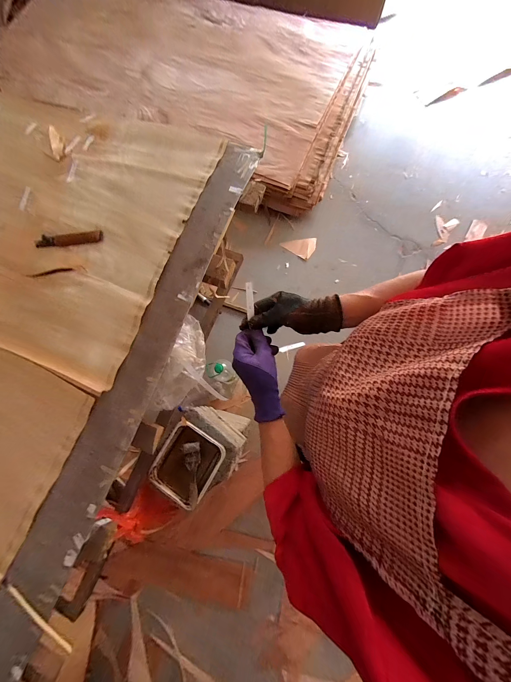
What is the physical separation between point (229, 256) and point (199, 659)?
1735 millimetres

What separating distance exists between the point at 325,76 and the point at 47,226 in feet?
6.344

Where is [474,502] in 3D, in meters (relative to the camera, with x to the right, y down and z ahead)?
(0.122, 0.090, 0.133)

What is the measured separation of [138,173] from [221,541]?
1500 mm

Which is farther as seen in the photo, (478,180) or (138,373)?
(478,180)

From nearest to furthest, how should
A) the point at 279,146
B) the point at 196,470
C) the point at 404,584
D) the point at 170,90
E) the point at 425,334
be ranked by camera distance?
the point at 404,584 → the point at 425,334 → the point at 196,470 → the point at 279,146 → the point at 170,90

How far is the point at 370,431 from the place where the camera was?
0.198 metres

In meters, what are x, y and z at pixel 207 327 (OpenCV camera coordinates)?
(-0.146, -0.042, 0.718)

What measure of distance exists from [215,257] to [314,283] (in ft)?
3.152

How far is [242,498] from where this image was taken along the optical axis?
1.181 metres

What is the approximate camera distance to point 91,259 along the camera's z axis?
523 millimetres

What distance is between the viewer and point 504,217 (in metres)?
1.467

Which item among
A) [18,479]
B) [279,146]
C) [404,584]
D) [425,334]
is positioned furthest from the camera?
[279,146]

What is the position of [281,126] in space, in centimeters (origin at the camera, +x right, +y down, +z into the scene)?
(15.4, -127.8, 142.2)

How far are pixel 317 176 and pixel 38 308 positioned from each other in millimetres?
1483

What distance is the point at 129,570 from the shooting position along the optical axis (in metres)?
1.117

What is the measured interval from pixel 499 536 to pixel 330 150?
183.8cm

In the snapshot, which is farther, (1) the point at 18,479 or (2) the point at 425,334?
(1) the point at 18,479

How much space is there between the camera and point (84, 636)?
1.048 m

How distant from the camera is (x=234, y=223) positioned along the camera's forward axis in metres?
1.466

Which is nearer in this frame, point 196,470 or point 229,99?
point 196,470

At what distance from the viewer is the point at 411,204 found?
1.514 metres

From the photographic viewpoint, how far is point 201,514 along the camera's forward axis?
1.142 m
